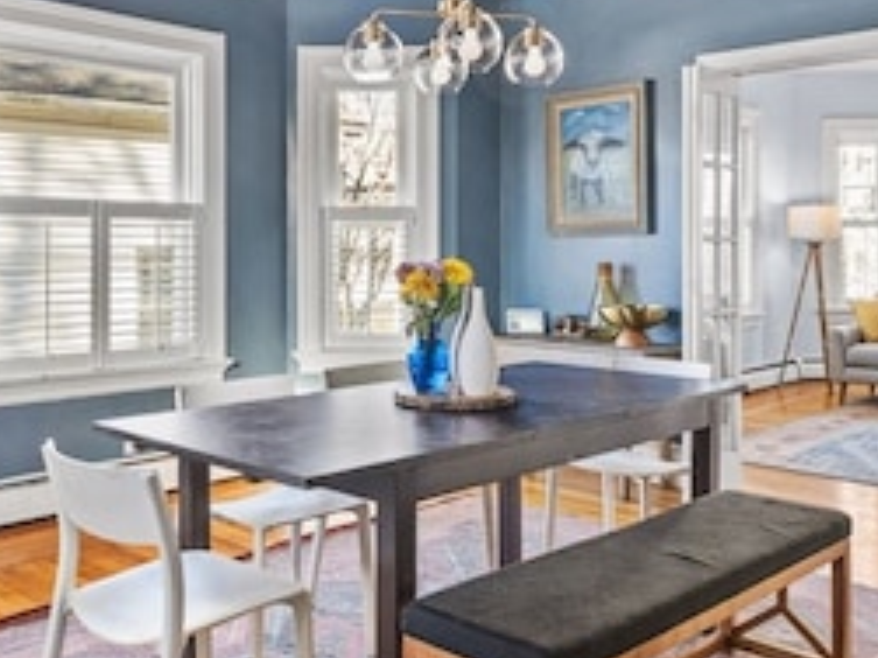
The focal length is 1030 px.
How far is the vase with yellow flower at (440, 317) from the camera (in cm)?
284.2
